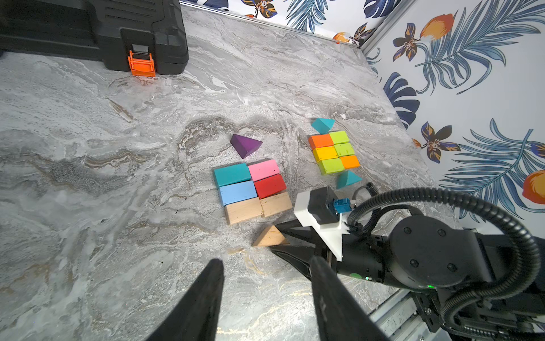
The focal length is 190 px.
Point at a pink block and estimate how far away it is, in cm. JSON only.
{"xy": [264, 169], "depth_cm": 35.7}
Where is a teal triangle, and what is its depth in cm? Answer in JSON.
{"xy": [349, 178], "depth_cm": 42.2}
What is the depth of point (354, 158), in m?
0.47
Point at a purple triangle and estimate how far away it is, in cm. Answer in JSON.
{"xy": [245, 145], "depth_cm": 36.6}
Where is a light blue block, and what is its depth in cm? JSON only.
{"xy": [237, 192], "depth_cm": 31.8}
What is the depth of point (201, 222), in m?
0.29
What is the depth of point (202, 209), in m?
0.30
